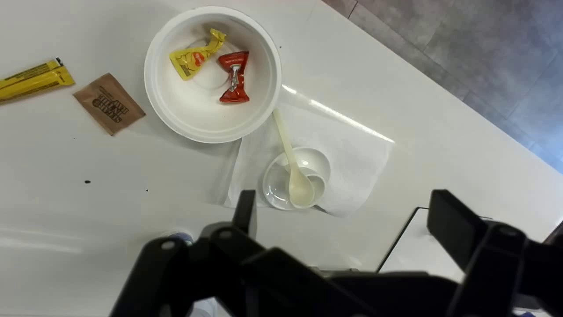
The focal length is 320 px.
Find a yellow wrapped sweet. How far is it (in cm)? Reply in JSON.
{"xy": [191, 59], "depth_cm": 37.7}
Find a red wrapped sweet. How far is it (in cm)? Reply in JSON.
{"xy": [235, 79], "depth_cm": 41.1}
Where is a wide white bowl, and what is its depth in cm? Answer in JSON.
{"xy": [189, 117], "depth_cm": 39.3}
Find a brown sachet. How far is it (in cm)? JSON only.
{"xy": [109, 104], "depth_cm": 38.4}
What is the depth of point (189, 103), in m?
0.40
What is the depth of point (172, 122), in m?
0.37
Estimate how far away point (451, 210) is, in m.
0.14
